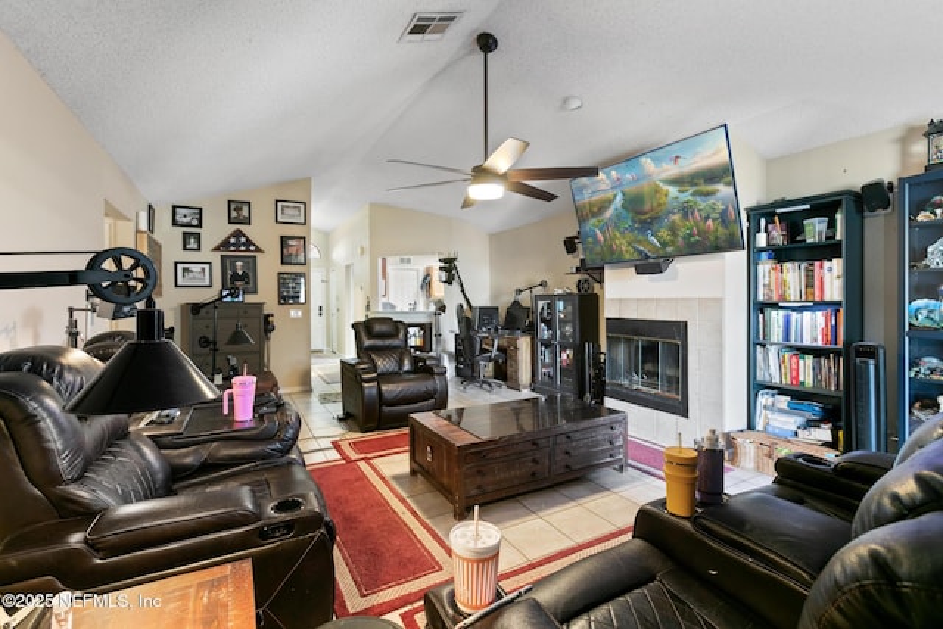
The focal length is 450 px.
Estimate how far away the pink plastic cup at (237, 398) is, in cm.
258.8
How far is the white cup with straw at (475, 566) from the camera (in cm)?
98.0
